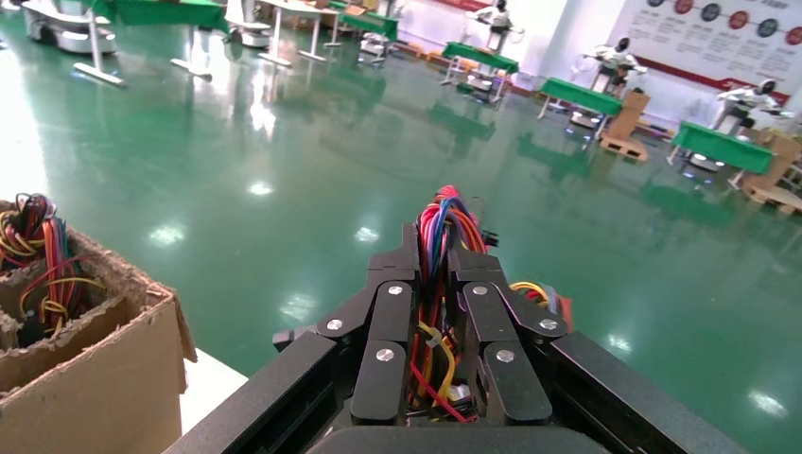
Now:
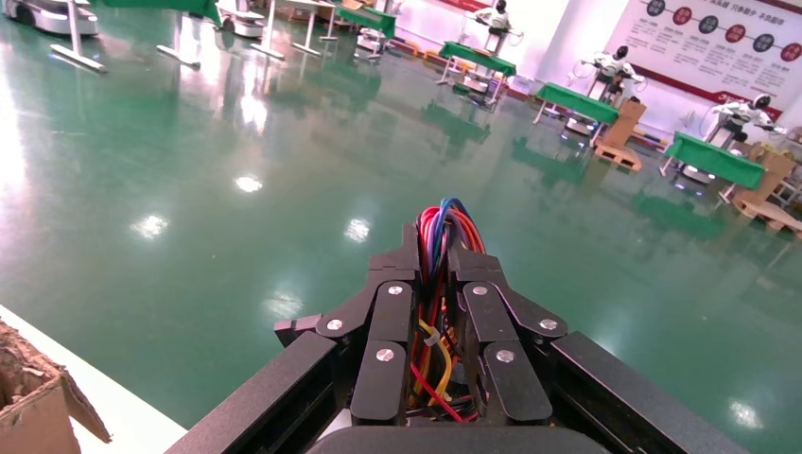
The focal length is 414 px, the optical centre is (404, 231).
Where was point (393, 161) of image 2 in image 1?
[402, 160]
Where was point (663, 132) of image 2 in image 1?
[669, 122]
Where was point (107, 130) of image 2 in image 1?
[129, 141]
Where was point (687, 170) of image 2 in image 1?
[694, 159]
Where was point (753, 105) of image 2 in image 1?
[759, 90]
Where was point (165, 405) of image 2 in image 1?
hidden
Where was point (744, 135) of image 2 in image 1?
[752, 121]
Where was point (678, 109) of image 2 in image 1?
[683, 98]
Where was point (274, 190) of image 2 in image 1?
[287, 194]
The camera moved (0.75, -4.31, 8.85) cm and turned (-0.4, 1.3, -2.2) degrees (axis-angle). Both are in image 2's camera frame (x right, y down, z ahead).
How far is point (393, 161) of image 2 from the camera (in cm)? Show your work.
In image 1: (402, 160)
Lens distortion: small
Corrected for the turn = (402, 160) rotated by (0.4, -1.3, 2.2) degrees = (395, 157)
Disparity in y = 157 - 161 = -4 px, too small to triangulate
Depth by eye: about 329.4 cm
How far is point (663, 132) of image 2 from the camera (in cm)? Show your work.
In image 1: (669, 122)
Lens distortion: small
Corrected for the turn = (669, 122) rotated by (0.4, -1.3, 2.2) degrees = (660, 130)
Disparity in x = 660 - 663 = -3 px, too small to triangulate
Depth by eye: about 770.8 cm
